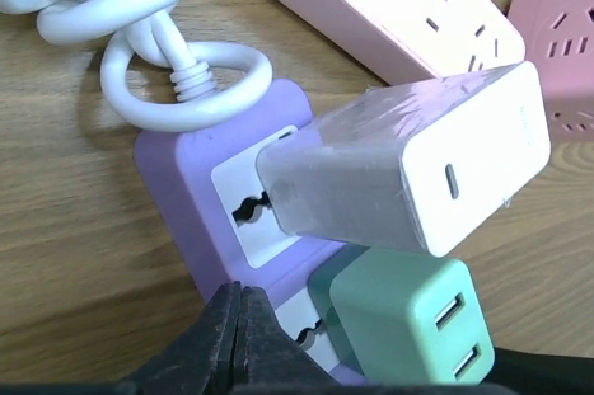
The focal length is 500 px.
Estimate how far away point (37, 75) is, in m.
0.139
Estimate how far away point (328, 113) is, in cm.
15.7
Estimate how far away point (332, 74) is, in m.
0.198
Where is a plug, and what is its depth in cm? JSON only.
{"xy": [593, 31], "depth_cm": 21.5}
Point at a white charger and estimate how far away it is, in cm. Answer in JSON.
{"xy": [403, 169], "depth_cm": 10.2}
